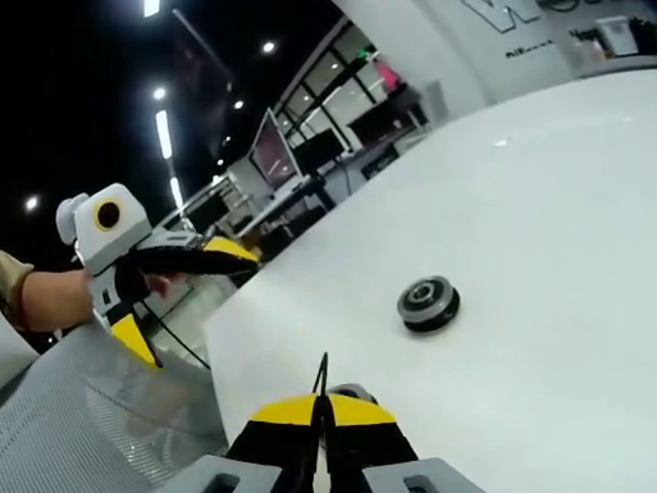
Q: quick check: the spot at x=297, y=332 or the spot at x=282, y=147 closer to cam? Reply in plain English.
A: The spot at x=297, y=332 is closest.
Q: Tell me the distance from the viewpoint to the spot at x=409, y=388. A rough figure will do. Reply in plain English.
A: That's 0.14 meters.
Q: Report the depth value at the spot at x=398, y=58. A rough figure will do. Reply in plain English.
A: The depth is 1.94 meters.
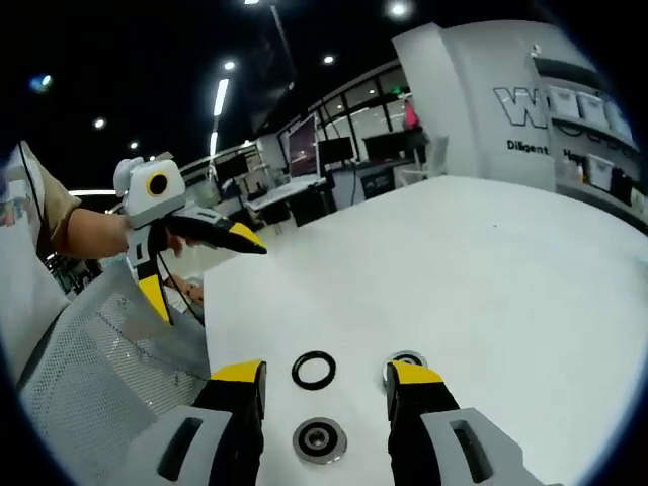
Q: quick check: the spot at x=414, y=89 or the spot at x=250, y=338 closer to cam? Reply in plain English.
A: The spot at x=250, y=338 is closest.
Q: Tell me the distance from the viewpoint to the spot at x=336, y=214. A rough figure will do. Reply in plain English.
A: That's 0.69 meters.
Q: Report the depth value at the spot at x=411, y=252. A rough figure will do. Reply in plain English.
A: The depth is 0.37 meters.
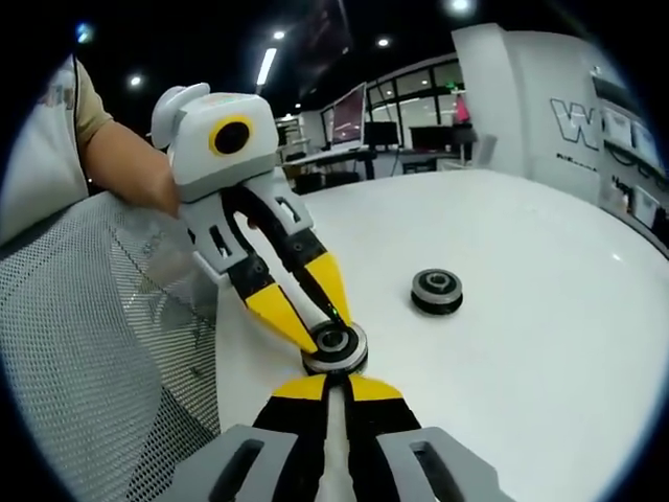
Q: quick check: the spot at x=284, y=245 or the spot at x=320, y=203 closer to cam? Reply in plain English.
A: The spot at x=284, y=245 is closest.
Q: Tell me the distance from the viewpoint to the spot at x=484, y=247. A rough figure will do. Reply in plain English.
A: That's 0.23 meters.
Q: Report the depth value at the spot at x=435, y=221. A rough figure will do. Reply in plain English.
A: The depth is 0.31 meters.
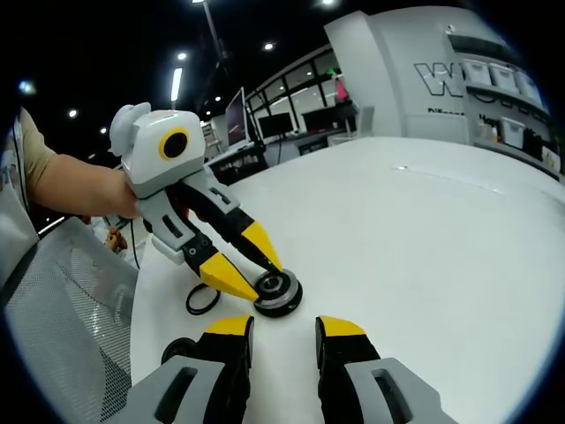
Q: quick check: the spot at x=317, y=362 or the spot at x=259, y=271 closer to cam? Reply in plain English.
A: The spot at x=317, y=362 is closest.
Q: Tell me the distance from the viewpoint to the spot at x=175, y=283. A rough figure will do. Reply in plain English.
A: That's 0.21 meters.
Q: Report the depth value at the spot at x=178, y=221. A rough figure will do. Reply in plain English.
A: The depth is 0.13 meters.
